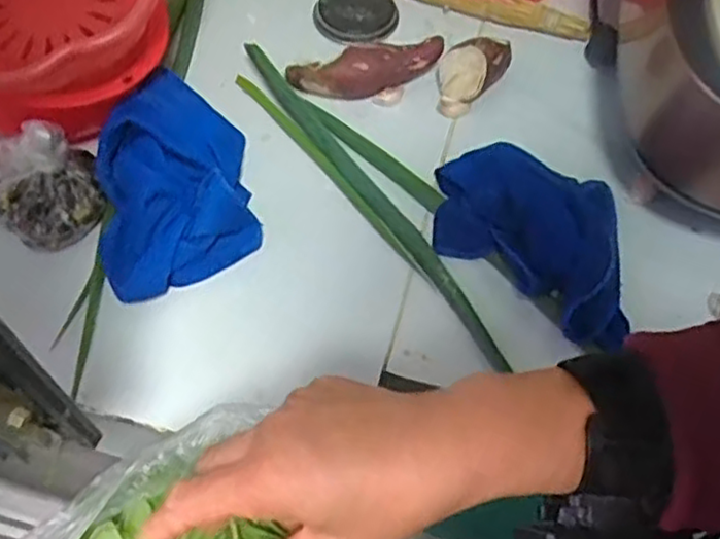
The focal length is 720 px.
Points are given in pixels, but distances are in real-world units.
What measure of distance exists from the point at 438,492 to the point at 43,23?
546 millimetres

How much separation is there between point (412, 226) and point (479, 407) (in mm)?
318

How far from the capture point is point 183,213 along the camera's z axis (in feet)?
1.833

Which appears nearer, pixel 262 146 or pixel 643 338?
pixel 643 338

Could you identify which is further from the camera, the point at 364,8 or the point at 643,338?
the point at 364,8

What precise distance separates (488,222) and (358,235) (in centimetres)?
10.9

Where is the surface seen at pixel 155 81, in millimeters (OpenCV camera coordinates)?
(-170, -156, 597)

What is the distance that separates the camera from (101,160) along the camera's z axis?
0.572 meters

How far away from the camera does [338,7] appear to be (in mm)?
713

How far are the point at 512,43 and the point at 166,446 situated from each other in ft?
1.701

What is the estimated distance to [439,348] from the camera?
0.548m

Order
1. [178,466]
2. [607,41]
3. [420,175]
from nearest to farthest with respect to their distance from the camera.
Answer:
[178,466]
[420,175]
[607,41]

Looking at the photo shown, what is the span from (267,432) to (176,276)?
288mm

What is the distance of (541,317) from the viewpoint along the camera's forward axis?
560mm

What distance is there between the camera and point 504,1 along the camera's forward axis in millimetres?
709

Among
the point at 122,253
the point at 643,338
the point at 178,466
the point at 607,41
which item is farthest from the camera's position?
the point at 607,41

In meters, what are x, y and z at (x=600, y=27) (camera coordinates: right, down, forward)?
(0.234, -0.237, 0.700)

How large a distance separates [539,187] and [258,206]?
23.6 cm

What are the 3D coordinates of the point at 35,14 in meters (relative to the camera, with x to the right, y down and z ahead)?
(-0.281, -0.221, 0.622)

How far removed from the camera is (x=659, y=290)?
1.872ft

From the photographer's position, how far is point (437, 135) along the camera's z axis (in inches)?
25.58

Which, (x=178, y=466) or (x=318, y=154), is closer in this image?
(x=178, y=466)

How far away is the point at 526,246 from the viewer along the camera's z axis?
558 mm
